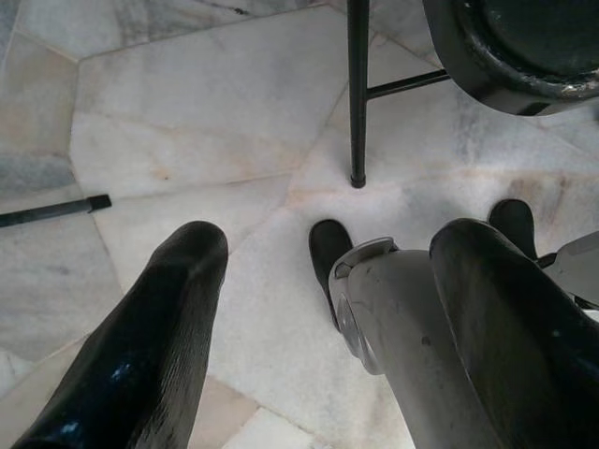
measured depth of pixel (285,144) - 61 cm.
distance from camera to pixel (284,371) - 62 cm.
pixel (372,389) camera range - 62 cm.
